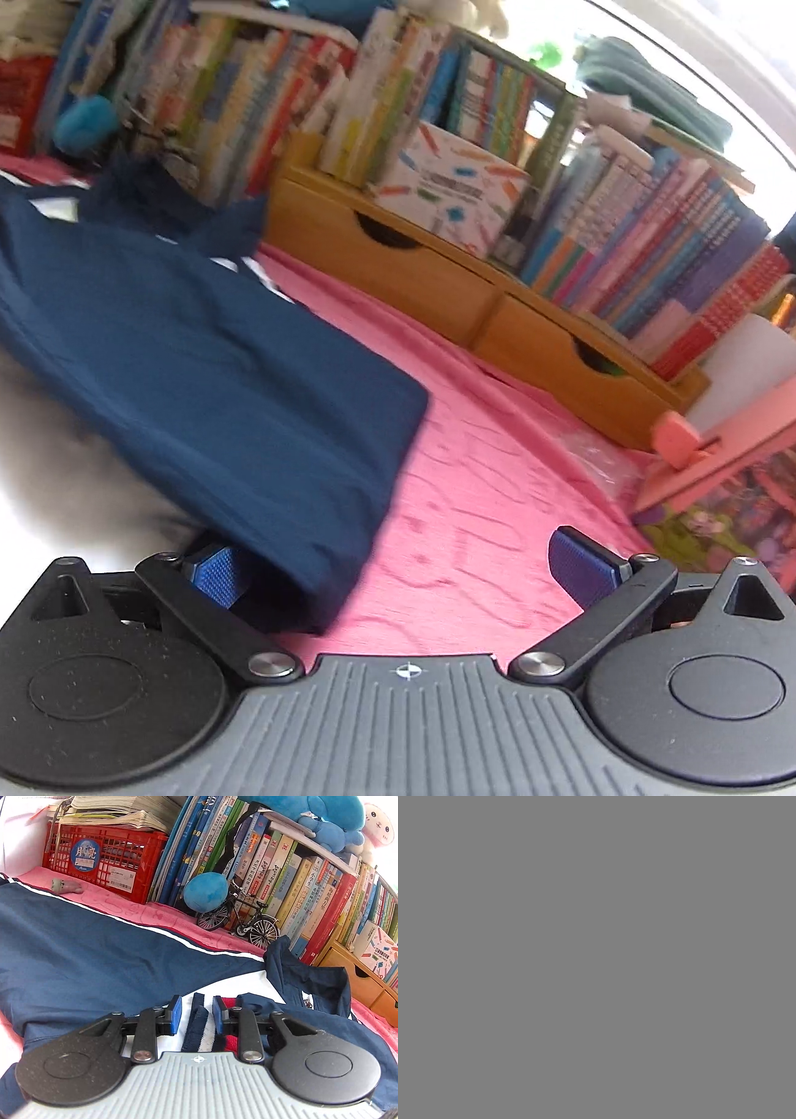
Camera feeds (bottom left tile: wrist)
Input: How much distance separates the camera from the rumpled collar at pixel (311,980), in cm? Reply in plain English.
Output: Seen from the camera, the rumpled collar at pixel (311,980) lies at a depth of 27.9 centimetres.
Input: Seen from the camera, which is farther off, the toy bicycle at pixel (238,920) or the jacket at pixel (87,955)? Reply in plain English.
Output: Of the toy bicycle at pixel (238,920) and the jacket at pixel (87,955), the one with the larger depth is the toy bicycle.
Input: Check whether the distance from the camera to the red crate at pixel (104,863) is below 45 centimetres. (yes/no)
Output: Yes
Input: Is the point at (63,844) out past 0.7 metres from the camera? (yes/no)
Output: No
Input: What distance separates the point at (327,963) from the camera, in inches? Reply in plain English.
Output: The point at (327,963) has a depth from the camera of 12.3 inches.
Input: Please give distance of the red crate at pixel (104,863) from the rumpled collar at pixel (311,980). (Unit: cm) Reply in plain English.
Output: From the red crate at pixel (104,863) to the rumpled collar at pixel (311,980) it is 44.5 centimetres.
